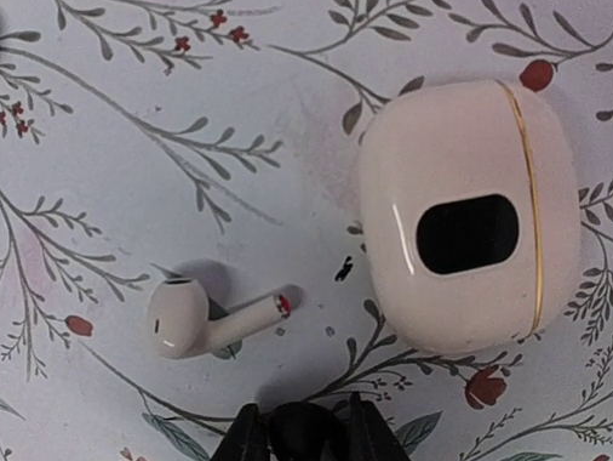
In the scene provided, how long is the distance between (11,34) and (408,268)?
11.4cm

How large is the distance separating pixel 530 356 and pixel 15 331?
14.1 centimetres

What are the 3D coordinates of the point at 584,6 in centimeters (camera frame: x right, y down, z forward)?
(7.5, -5.8, 8.1)

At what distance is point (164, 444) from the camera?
99mm

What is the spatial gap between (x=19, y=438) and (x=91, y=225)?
0.082 metres

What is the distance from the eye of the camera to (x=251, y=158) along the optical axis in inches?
3.46

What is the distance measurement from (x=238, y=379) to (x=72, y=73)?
0.085 meters

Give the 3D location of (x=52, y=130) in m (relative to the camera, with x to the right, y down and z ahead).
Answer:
(-0.063, -0.024, 0.087)

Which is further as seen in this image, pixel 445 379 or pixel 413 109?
pixel 445 379

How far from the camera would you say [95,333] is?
9.4cm

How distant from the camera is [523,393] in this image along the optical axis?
0.097 meters

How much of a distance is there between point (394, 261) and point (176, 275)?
50 mm

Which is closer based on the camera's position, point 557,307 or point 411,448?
point 557,307

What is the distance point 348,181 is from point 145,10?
0.062 meters

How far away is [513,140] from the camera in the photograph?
2.54 inches

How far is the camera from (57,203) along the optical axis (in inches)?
3.52

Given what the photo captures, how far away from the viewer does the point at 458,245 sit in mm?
67

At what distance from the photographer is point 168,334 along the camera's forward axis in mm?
80

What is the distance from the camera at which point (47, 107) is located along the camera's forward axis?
86mm

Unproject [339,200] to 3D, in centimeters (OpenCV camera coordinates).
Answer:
(0.7, -0.6, 8.9)

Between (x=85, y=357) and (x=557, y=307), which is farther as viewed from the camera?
(x=85, y=357)
